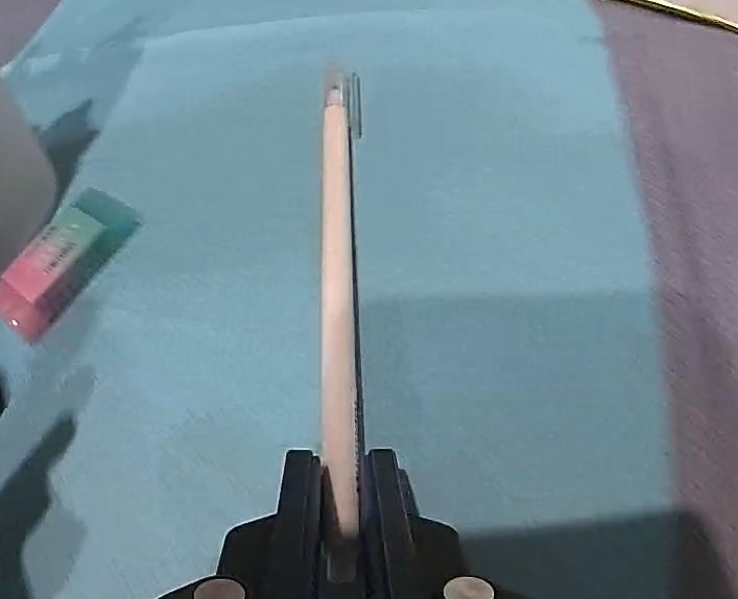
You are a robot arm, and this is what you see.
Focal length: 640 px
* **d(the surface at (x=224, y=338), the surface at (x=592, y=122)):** 12.5 centimeters
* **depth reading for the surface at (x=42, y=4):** 28.7 centimeters
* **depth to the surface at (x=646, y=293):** 15.0 centimeters
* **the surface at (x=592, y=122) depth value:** 18.4 centimeters
